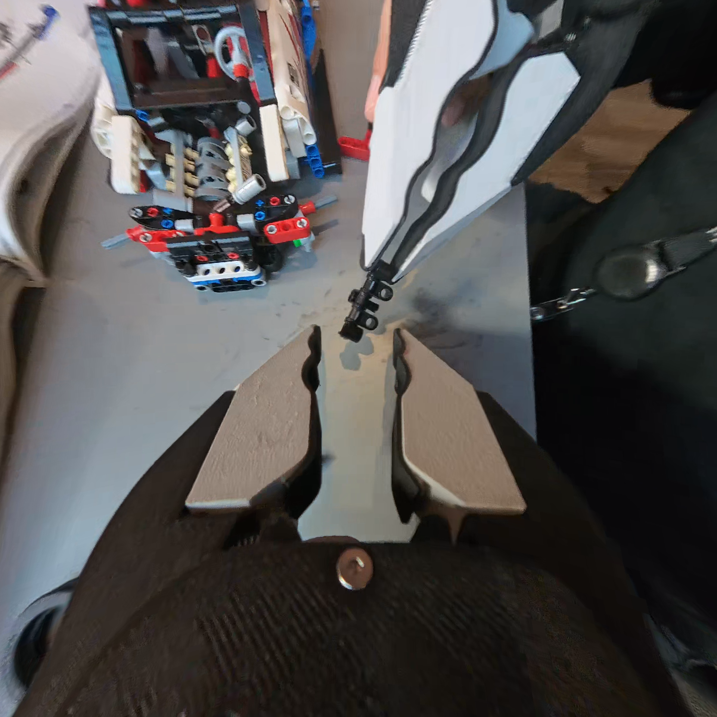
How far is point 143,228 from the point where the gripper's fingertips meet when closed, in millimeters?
128

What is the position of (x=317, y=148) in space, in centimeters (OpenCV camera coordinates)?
(-2.4, -12.4, 17.7)

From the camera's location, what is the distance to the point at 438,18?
0.099m

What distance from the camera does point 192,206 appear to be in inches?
6.10

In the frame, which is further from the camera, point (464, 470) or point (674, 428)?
point (674, 428)

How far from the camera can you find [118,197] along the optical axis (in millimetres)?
190

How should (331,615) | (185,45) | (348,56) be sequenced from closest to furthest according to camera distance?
1. (331,615)
2. (185,45)
3. (348,56)

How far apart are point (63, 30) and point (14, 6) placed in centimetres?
4.6

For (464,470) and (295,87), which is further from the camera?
(295,87)

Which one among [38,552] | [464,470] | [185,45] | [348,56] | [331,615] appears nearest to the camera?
[331,615]

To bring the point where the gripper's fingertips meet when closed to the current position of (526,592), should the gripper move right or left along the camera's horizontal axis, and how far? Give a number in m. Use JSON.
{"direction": "right", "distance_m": 0.027}

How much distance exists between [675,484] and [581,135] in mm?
1399

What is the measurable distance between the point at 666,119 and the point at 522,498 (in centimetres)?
174.3

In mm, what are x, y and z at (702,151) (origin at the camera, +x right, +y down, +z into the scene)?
(179, -108, 157)

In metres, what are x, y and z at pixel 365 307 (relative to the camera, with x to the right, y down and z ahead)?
(0.003, -0.024, 0.143)

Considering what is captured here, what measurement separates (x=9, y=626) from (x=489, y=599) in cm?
21.8

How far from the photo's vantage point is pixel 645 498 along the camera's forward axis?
0.167m

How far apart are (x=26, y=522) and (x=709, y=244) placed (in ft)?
1.162

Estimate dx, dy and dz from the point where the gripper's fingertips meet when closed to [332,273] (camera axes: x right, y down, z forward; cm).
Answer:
(-1.5, -3.7, 3.1)

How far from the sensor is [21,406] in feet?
0.522

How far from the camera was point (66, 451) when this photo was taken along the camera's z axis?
0.508 feet

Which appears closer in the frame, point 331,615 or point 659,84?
point 331,615

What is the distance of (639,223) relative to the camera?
17.5 centimetres

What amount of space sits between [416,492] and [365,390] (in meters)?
0.100

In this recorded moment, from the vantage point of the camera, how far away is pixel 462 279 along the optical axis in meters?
0.185

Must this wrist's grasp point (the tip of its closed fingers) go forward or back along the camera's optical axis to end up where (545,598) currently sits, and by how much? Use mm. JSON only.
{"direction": "back", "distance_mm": 106}

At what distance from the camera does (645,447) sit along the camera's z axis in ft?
0.537
